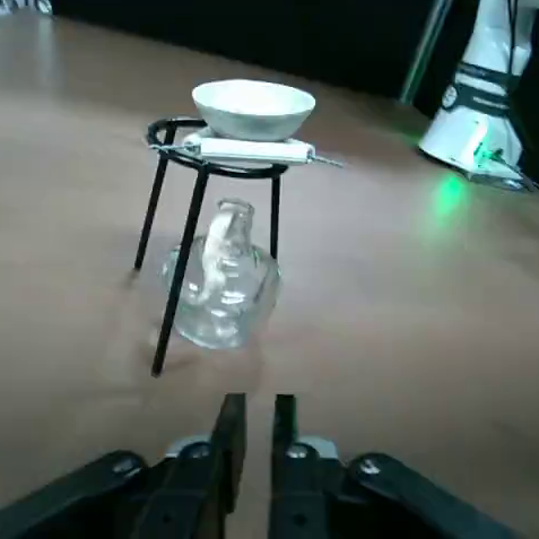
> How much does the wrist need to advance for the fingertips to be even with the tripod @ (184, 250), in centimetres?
Around 8.3 cm to go.
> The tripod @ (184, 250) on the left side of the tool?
Yes
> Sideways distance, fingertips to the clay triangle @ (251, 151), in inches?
Looks like 0.4 in to the left.
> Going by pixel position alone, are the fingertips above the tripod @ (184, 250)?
No.
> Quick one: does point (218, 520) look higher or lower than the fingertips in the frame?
In the frame, point (218, 520) appears lower than the fingertips.
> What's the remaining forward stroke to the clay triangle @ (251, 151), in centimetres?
8.3 cm forward.
